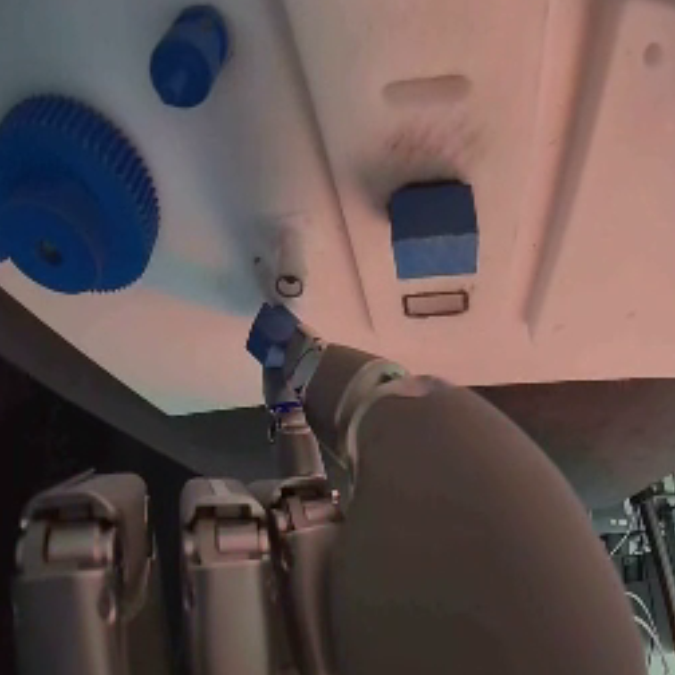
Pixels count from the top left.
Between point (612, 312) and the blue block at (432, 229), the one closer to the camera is the blue block at (432, 229).
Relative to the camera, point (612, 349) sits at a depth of 5.8 inches.
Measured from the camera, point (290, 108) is 3.4 inches away.
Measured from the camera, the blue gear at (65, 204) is 3.3 inches away.
